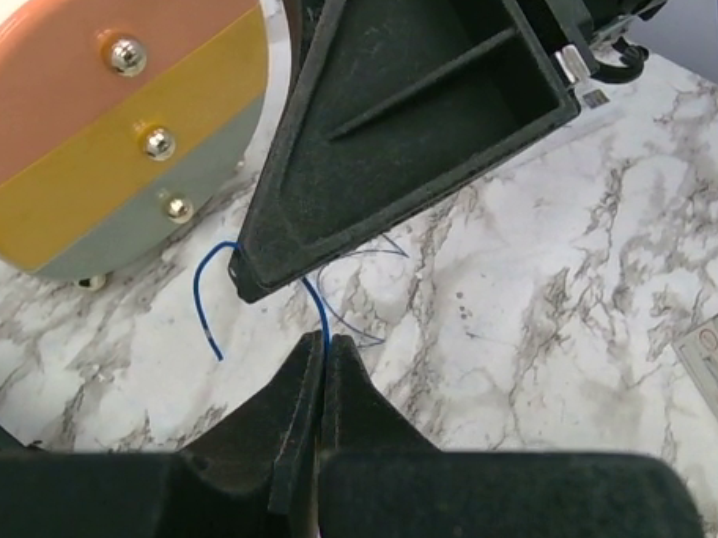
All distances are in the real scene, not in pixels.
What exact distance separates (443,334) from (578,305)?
121mm

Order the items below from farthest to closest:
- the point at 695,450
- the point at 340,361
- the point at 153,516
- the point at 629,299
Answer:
the point at 629,299, the point at 695,450, the point at 340,361, the point at 153,516

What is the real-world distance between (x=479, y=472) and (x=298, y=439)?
5.4cm

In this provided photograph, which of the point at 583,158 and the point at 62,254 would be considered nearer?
the point at 62,254

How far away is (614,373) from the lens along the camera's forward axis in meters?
0.498

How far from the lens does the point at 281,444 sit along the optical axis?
0.082 metres

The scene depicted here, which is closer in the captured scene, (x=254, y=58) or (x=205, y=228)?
(x=254, y=58)

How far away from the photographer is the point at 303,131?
0.140 metres

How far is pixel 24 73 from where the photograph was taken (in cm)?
29.8

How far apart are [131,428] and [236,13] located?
29.8cm

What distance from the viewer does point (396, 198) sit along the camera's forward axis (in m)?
0.143

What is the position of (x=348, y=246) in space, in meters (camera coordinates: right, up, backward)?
(-0.002, 0.005, -0.140)

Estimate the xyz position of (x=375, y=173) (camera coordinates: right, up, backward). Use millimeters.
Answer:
(4, 22, -143)

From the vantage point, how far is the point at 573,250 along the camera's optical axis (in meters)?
0.544

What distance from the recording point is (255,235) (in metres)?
0.135

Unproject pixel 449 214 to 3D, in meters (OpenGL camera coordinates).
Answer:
(0.080, 0.048, -0.550)

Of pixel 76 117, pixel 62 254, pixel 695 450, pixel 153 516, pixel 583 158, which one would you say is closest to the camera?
pixel 153 516

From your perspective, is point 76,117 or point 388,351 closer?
point 76,117

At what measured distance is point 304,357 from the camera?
126 mm

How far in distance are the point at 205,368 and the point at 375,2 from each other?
374 mm

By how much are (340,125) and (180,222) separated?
1.180 ft

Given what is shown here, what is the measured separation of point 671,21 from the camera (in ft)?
2.133

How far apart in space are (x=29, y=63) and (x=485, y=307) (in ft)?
1.205
